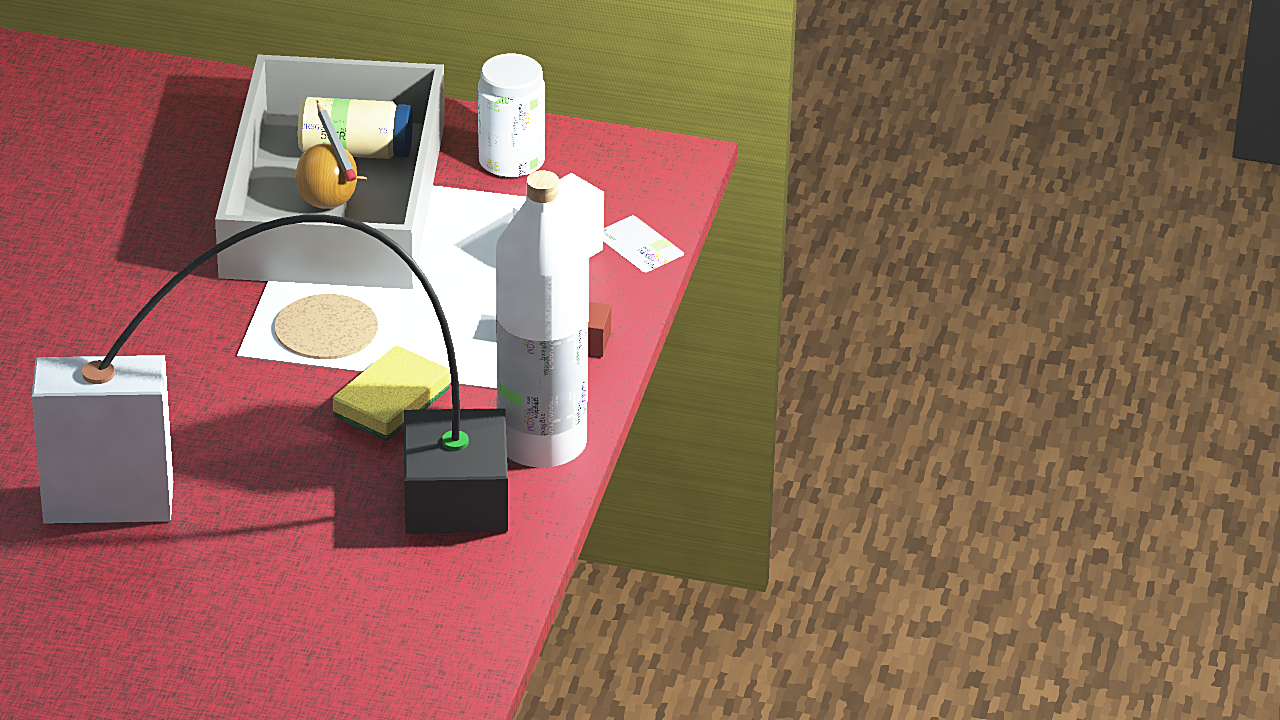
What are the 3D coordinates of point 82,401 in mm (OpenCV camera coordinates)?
(-518, 39, 3887)

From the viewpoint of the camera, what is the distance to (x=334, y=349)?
13.738ft

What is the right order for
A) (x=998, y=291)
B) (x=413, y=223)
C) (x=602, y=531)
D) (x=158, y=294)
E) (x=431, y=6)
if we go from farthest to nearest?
(x=998, y=291) > (x=602, y=531) > (x=431, y=6) > (x=413, y=223) > (x=158, y=294)

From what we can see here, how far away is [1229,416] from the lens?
547.4cm

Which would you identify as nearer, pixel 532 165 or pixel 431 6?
pixel 532 165

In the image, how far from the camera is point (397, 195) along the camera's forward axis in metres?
4.398

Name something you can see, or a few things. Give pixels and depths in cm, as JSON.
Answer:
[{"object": "coaster", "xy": [326, 326], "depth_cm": 421.7}, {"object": "card", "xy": [640, 244], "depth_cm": 434.5}]

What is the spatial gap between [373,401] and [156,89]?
2.076 feet

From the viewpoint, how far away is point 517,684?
12.507 feet

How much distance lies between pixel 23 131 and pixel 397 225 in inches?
19.64

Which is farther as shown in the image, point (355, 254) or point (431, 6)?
point (431, 6)

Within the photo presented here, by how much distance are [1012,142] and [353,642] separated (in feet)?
7.615

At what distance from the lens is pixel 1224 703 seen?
16.527 feet

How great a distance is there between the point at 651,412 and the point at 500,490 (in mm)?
1119

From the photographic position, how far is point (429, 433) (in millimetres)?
3986

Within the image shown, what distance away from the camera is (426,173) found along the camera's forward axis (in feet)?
14.257

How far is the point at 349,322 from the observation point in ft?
13.854

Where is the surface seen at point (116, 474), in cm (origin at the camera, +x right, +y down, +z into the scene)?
(-49.3, 10.8, 394.2)
